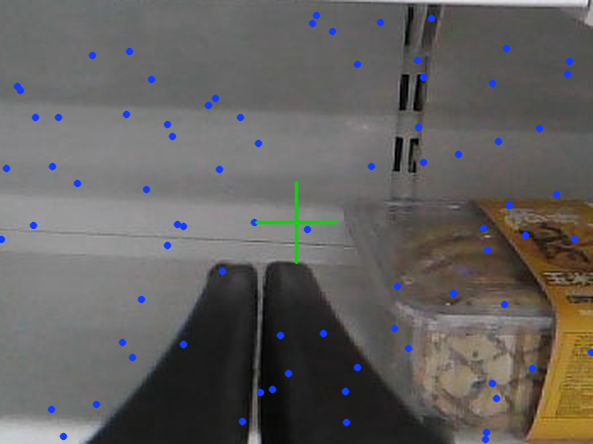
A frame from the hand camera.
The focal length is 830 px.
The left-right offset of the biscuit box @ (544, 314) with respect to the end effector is 140 mm to the right.
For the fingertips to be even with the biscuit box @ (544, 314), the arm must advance 245 mm.
